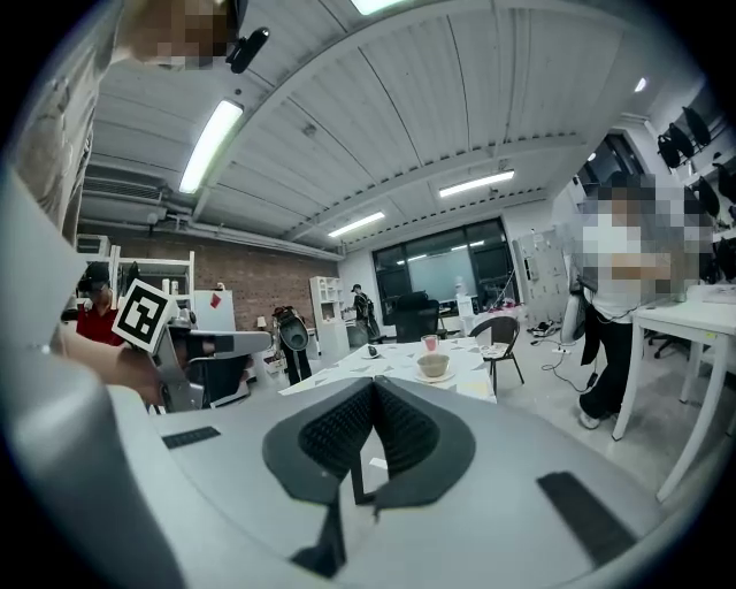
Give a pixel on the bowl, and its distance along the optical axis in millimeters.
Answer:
(434, 367), 541 millimeters

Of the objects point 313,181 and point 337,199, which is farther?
point 337,199

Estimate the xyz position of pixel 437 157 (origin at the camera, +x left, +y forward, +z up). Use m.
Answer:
(-0.924, 2.040, 1.942)

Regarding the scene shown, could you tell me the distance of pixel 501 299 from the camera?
11.790 feet

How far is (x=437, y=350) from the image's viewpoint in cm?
82.9

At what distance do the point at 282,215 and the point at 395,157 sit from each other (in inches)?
88.61

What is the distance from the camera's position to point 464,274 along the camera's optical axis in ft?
13.249

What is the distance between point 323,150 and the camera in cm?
172.5

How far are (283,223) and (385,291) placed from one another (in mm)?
3130

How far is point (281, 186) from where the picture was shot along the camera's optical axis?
7.146ft

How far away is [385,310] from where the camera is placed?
15.754 ft

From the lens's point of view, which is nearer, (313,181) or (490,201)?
(313,181)

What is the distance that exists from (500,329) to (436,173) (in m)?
2.223

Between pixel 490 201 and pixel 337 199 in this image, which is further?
pixel 490 201

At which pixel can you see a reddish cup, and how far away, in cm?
(428, 341), 82.6 cm

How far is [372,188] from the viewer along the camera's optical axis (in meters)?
2.605

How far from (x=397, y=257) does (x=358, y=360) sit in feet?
13.835

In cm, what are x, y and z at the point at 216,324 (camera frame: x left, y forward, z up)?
(204.6, 180.4, -42.9)

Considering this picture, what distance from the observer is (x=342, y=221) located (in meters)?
3.610
